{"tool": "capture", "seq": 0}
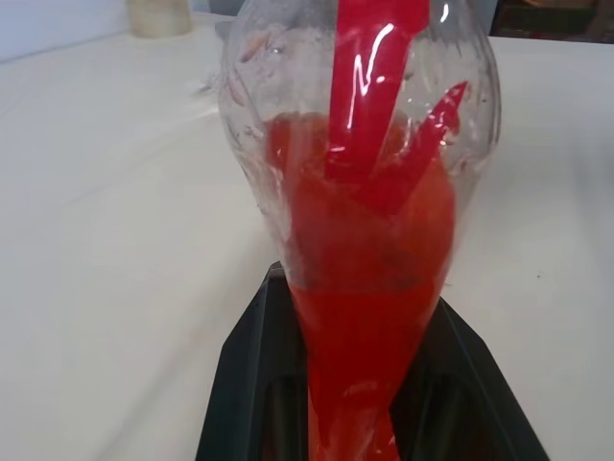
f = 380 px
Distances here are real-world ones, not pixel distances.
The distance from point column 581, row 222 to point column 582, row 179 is 5.4 cm.
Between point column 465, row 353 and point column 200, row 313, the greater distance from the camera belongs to point column 200, row 313.
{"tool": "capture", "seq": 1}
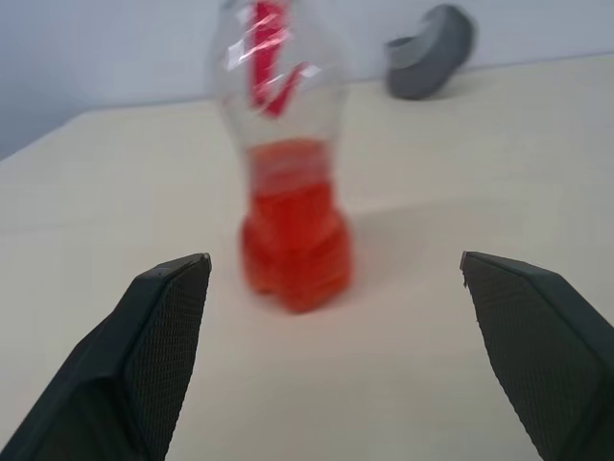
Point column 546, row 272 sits 7.8 cm from the camera.
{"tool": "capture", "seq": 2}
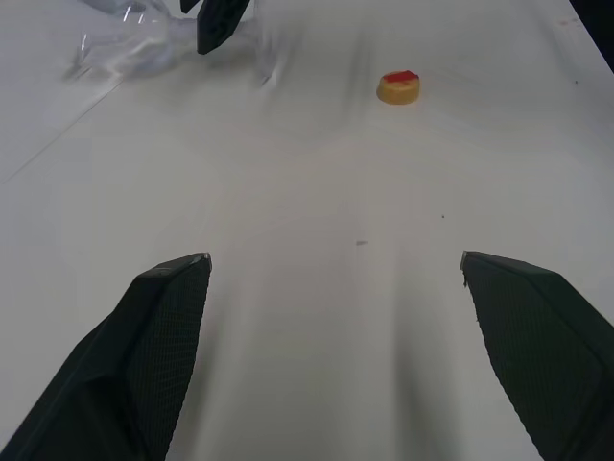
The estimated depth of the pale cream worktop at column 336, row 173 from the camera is 22.6 cm.
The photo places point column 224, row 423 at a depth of 13.3 cm.
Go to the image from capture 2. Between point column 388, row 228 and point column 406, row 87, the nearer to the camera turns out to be point column 388, row 228.
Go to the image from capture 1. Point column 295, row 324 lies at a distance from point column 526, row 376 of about 13.0 cm.
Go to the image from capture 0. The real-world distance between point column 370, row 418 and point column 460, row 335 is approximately 2.2 cm.
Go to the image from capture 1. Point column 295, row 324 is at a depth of 19.1 cm.
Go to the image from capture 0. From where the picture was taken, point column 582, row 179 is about 26.4 cm away.
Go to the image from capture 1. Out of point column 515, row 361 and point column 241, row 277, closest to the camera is point column 515, row 361.
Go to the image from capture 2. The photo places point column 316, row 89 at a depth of 28.8 cm.
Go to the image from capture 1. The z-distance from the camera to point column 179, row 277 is 7.9 cm.
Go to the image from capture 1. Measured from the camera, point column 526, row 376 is 7.2 cm away.
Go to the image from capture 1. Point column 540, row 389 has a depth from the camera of 6.8 cm.
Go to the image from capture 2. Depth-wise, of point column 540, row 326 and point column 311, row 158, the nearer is point column 540, row 326.
